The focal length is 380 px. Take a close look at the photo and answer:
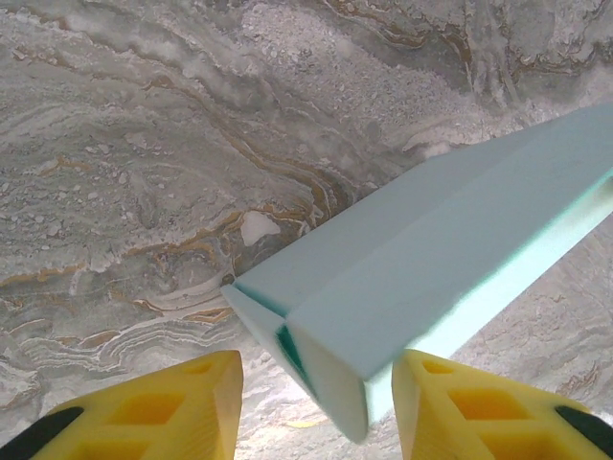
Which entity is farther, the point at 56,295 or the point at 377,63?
the point at 377,63

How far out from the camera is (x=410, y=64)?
0.831 ft

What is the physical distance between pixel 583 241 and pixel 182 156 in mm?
309

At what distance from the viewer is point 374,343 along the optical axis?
0.10 m

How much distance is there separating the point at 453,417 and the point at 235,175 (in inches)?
6.73

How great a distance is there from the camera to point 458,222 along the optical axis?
12.7cm

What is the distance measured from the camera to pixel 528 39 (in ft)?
0.97

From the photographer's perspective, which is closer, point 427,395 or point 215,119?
point 427,395

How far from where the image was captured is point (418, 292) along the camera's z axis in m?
0.11

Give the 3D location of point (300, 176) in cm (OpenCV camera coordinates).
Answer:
(-0.6, -3.1, 22.0)

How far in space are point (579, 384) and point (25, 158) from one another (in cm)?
39.1

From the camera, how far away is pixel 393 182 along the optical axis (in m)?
0.23

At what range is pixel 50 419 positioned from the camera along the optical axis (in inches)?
2.40

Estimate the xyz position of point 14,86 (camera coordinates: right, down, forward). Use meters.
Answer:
(-0.138, -0.067, 0.173)

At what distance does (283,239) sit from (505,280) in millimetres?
127

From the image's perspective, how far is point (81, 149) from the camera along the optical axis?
18.1 cm

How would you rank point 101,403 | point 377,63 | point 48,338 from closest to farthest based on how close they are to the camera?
point 101,403 → point 48,338 → point 377,63

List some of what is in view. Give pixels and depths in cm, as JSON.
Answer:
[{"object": "paper box", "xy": [431, 260], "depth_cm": 11.7}]
